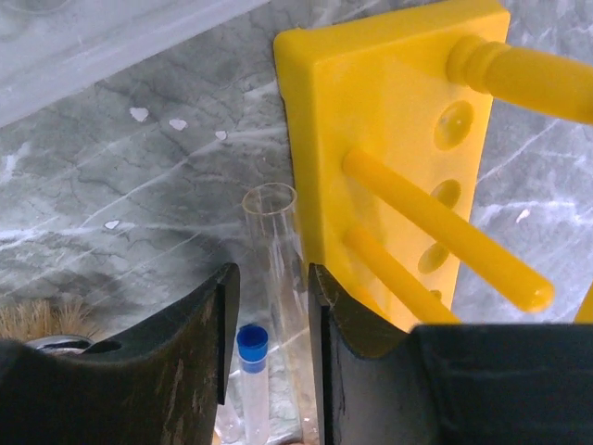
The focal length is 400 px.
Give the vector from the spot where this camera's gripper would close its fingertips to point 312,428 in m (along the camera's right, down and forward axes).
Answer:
(0.019, 0.105, 0.091)

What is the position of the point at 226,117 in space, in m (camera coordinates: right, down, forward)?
(-0.021, -0.031, 0.119)

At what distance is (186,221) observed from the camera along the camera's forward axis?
0.131m

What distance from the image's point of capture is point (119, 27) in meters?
0.094

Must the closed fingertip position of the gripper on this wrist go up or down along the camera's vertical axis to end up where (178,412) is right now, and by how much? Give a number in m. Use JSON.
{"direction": "down", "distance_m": 0.020}

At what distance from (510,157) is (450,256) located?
0.056 metres

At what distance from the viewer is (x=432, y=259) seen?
182 millimetres

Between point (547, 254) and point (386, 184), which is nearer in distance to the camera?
point (386, 184)

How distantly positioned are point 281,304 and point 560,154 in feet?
0.544

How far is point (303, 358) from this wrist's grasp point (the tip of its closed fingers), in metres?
0.071

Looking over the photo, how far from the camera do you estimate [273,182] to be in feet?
0.455

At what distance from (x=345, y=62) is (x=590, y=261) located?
0.301 metres

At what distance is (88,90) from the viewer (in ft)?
0.323

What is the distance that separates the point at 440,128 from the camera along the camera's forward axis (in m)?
0.141

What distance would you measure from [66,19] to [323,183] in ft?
0.267

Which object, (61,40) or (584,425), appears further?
(61,40)

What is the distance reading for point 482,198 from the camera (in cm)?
20.1

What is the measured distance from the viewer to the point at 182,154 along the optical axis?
11.9 cm

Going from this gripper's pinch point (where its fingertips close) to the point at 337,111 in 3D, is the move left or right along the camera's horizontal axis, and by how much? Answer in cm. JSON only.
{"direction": "right", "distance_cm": 2.1}

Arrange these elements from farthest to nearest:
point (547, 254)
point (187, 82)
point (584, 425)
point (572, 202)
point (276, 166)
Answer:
1. point (547, 254)
2. point (572, 202)
3. point (276, 166)
4. point (187, 82)
5. point (584, 425)

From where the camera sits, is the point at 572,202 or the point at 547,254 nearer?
the point at 572,202

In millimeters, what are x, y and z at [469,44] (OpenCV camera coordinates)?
(53, -54, 123)

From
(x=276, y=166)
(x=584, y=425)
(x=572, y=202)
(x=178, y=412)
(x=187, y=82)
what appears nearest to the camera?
(x=584, y=425)

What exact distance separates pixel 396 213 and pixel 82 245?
0.108 meters

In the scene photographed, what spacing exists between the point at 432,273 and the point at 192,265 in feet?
0.361

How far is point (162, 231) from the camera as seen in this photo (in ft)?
0.424

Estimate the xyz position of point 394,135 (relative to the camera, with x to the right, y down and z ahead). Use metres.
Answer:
(0.032, -0.029, 0.133)
